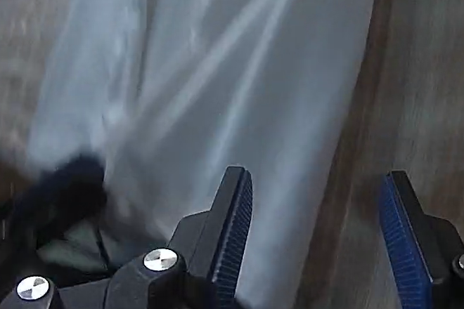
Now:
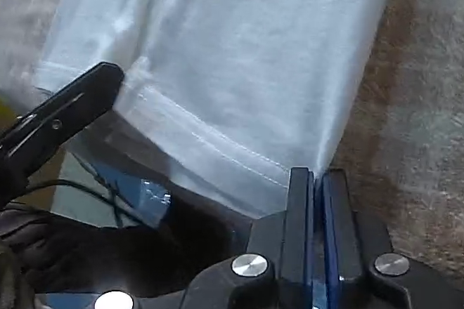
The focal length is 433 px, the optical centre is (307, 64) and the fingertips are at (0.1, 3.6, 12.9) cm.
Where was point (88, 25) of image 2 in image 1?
[78, 104]
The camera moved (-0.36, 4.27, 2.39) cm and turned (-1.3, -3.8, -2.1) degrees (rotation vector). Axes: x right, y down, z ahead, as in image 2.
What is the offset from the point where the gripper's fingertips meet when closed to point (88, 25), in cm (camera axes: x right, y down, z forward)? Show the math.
Same point in image 1: (78, 104)
Lens distortion: too large to triangulate
Depth by eye ≈ 23.7 cm
Right of the camera ≈ -13.3 cm
Down from the camera ≈ -2.4 cm
From the fingertips = (right, down, depth) − fingertips = (-13.3, -2.4, 23.7) − (0.1, 3.6, 12.9) = (-13.4, -6.0, 10.8) cm
Between the fingers? no
